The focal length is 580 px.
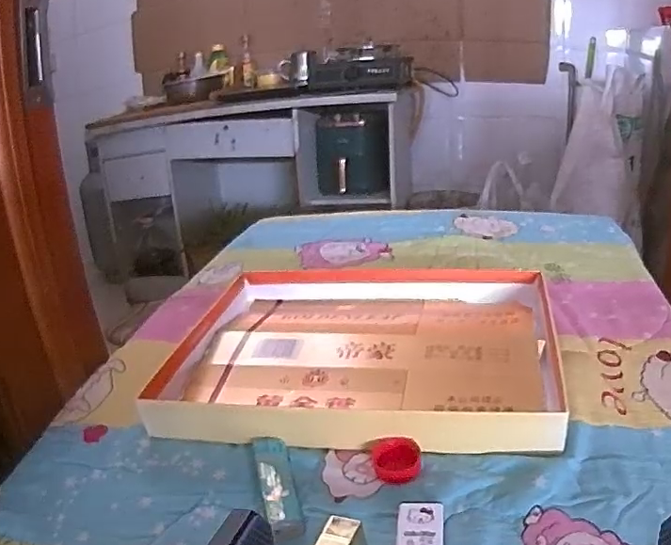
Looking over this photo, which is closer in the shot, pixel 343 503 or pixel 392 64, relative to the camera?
pixel 343 503

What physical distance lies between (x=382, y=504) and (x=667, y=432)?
0.201 metres

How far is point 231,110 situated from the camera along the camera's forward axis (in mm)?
1905

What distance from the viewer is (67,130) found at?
2707 millimetres

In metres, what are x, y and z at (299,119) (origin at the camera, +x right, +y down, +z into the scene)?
(-0.134, -0.512, 1.907)

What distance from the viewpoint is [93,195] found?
2.438 metres

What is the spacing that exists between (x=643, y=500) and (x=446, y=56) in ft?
7.016

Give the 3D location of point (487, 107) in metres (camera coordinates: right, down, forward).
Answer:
(0.566, -0.661, 2.178)

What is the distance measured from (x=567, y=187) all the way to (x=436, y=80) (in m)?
0.804

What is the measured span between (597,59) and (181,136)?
158.4 centimetres

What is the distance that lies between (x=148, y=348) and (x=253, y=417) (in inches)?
8.00

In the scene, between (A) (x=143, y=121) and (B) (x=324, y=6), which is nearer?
(A) (x=143, y=121)

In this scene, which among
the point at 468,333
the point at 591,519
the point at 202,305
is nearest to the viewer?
the point at 591,519

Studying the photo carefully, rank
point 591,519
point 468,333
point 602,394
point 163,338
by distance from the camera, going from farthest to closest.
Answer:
point 163,338, point 468,333, point 602,394, point 591,519

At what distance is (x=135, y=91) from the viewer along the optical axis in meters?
2.548

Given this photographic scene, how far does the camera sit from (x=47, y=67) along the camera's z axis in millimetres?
451

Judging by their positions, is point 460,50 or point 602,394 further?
point 460,50

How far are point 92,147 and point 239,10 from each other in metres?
0.843

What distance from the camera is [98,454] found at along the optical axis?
39.2 centimetres

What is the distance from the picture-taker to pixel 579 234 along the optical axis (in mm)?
722

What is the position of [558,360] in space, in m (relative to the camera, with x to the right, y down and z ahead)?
(0.155, 0.060, 0.380)

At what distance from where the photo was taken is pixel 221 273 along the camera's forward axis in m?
0.703

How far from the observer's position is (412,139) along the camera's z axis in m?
2.276
